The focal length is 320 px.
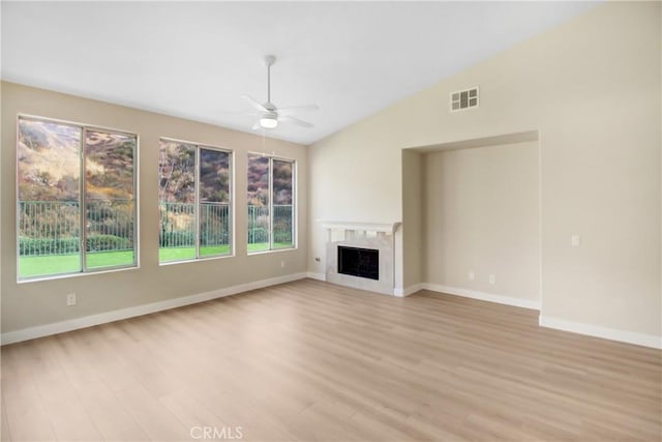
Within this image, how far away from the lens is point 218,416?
233 cm

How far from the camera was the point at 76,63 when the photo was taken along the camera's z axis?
3.41 meters

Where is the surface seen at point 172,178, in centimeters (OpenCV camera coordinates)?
(-245, -65, 501)

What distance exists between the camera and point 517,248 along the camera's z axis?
4992mm

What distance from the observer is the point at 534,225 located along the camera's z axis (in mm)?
4828

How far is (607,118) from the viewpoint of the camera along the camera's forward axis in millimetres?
3693

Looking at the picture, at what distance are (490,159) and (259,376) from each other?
460cm

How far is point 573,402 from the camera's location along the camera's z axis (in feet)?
8.13

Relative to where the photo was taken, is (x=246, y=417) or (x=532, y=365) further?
(x=532, y=365)

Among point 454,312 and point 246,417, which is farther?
point 454,312

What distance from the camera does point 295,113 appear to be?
5230mm

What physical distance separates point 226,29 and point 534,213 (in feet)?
15.5

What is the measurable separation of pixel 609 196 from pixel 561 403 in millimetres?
2509

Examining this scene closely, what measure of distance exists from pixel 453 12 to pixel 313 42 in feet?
4.92

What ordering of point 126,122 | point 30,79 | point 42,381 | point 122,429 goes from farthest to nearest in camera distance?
point 126,122 > point 30,79 > point 42,381 > point 122,429

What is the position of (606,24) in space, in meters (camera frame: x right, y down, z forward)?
(3.12, -2.22, 3.68)

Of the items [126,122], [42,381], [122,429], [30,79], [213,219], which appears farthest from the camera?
[213,219]

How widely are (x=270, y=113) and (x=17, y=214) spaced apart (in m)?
3.07

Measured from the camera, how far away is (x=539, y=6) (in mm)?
3543

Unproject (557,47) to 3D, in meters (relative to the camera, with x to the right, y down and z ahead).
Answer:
(2.78, -2.14, 3.99)

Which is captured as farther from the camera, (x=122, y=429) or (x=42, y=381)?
(x=42, y=381)

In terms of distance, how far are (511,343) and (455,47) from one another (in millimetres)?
3586

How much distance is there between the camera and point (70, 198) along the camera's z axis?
407 cm
